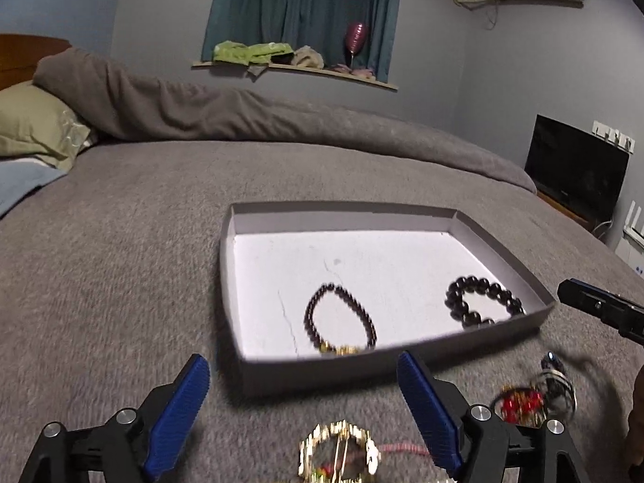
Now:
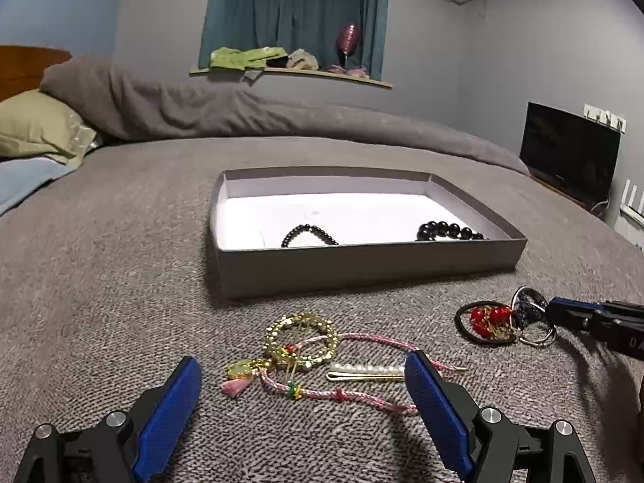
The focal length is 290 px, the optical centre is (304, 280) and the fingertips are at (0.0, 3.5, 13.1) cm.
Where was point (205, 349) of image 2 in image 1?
[231, 465]
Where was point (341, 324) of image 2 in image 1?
[379, 433]
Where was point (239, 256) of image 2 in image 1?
[267, 366]
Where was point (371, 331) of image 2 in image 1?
[410, 439]
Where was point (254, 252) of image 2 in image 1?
[282, 362]
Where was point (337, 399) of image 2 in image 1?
out of view
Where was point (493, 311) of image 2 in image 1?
[526, 404]
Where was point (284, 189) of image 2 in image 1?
[298, 226]
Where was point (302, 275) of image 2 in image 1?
[333, 376]
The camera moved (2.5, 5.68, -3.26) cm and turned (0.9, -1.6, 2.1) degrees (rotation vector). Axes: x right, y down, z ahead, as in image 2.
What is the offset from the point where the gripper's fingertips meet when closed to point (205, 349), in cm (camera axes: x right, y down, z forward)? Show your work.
Same point in image 1: (231, 465)
Lens distortion: too large to triangulate
Depth ≈ 14.5 cm
Right of the camera ≈ -5.3 cm
Down from the camera ≈ 3.7 cm
From the fingertips = (right, down, depth) − fingertips = (-5.3, 3.7, 14.5) − (0.0, 3.5, 13.1) = (-5.3, 0.2, 1.4) cm
Would the fingertips close on that exact spot? no
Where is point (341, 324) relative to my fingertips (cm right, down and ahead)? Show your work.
Same point in image 1: (379, 433)
Lens distortion: too large to triangulate
Depth ≈ 16.7 cm
Right of the camera = (x − centre x) × depth ÷ focal length = (341 − 304) × 16.7 ÷ 290 = 2.1 cm
Down from the camera = (y − centre y) × depth ÷ focal length = (324 − 280) × 16.7 ÷ 290 = 2.5 cm
From the fingertips = (right, down, depth) − fingertips = (2.1, 2.5, 16.7) − (0.0, 3.5, 13.1) = (2.1, -1.0, 3.6) cm
Would the fingertips close on that exact spot? no
